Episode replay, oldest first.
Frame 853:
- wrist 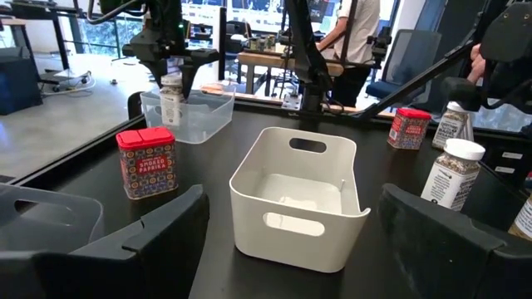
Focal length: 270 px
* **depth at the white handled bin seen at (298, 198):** 0.430 meters.
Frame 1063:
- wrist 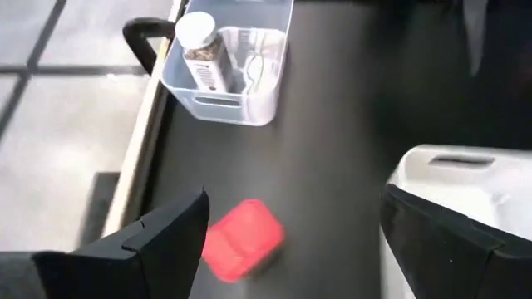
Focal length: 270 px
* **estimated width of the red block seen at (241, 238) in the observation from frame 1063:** 0.079 meters.
